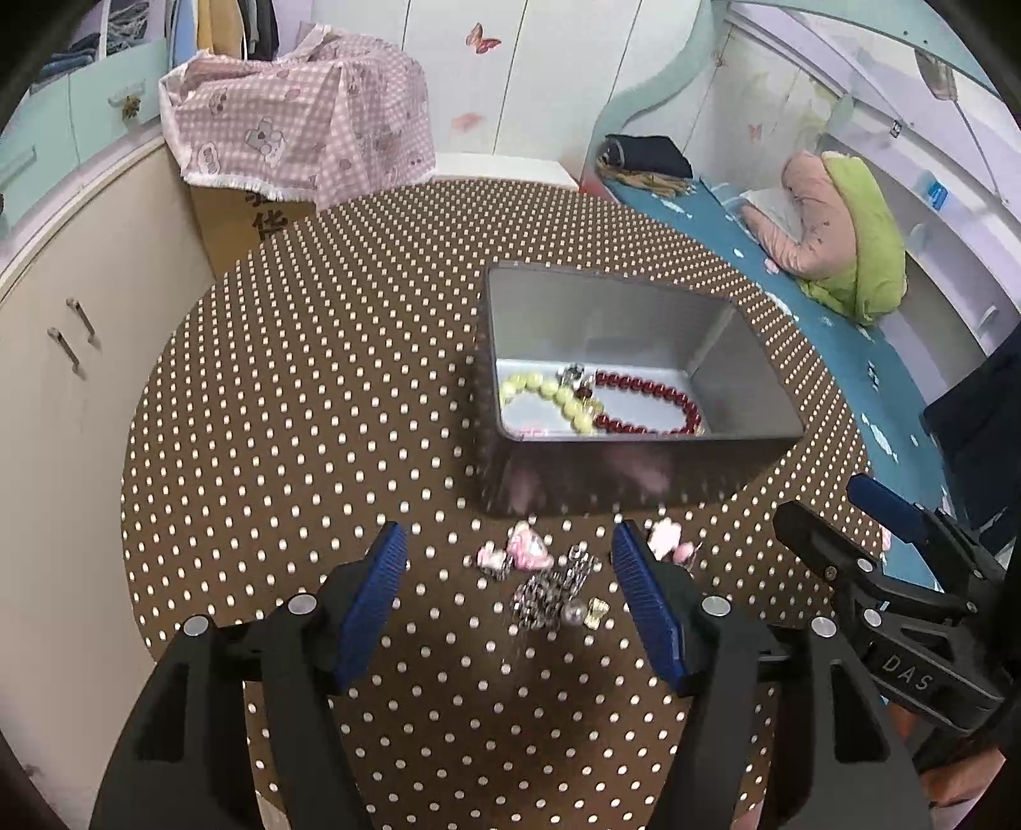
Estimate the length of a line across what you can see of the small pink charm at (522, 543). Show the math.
True size ≈ 2.1 cm
Edges: (513, 528), (538, 570)
Apparent size = √((538 − 513)² + (570 − 528)²) = 49 px
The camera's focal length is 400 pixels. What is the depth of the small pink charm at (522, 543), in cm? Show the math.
Depth = focal length × true size ÷ apparent size = 400 × 2.1 ÷ 49 = 17.1 cm
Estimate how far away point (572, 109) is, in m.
1.158
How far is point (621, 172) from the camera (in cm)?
118.1
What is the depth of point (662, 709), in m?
0.133
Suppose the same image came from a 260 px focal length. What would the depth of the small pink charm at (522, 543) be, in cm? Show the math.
Depth = focal length × true size ÷ apparent size = 260 × 2.1 ÷ 49 = 11.1 cm
